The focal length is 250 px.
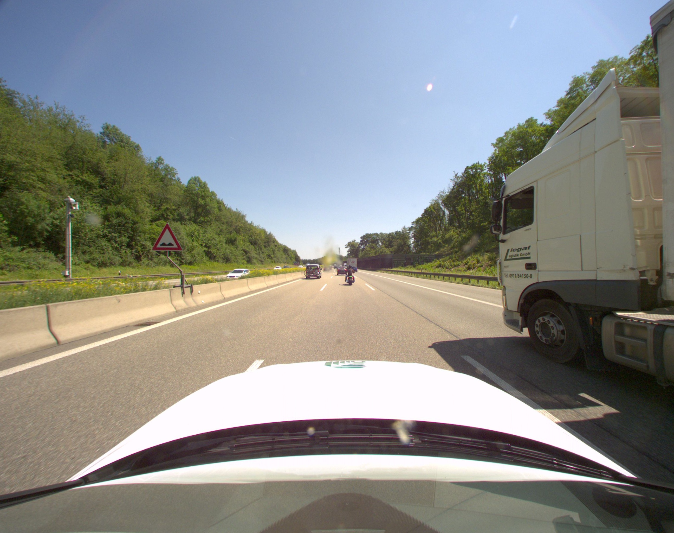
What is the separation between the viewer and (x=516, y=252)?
4736 mm

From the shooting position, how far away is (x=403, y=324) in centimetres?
662

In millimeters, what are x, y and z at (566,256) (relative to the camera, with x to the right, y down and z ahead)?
(3257, -127, 3661)

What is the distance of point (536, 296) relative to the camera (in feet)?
14.0

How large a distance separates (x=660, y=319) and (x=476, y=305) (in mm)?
7296

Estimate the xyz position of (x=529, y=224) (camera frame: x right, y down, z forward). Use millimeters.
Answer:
(3289, -700, 4423)

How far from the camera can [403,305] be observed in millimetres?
9788

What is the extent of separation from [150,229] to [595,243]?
58.5m

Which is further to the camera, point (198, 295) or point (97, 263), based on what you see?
point (97, 263)

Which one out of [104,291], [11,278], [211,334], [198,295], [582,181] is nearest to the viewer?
[582,181]

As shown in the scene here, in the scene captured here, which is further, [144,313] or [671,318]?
[144,313]

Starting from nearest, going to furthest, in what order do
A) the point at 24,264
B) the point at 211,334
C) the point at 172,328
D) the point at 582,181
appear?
1. the point at 582,181
2. the point at 211,334
3. the point at 172,328
4. the point at 24,264

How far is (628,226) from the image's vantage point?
2.85 metres

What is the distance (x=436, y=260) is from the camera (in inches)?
2292

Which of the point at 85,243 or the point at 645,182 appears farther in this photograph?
the point at 85,243

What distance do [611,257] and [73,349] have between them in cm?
887

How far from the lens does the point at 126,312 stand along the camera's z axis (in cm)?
683

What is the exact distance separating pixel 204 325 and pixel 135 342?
67.1 inches

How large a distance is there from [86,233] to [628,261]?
4991cm

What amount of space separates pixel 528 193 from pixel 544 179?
515 millimetres

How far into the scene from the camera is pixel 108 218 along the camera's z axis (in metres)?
37.8

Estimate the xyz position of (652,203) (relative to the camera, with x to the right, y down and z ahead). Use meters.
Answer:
(3.22, -0.63, 2.62)

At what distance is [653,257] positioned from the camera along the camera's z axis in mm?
2621
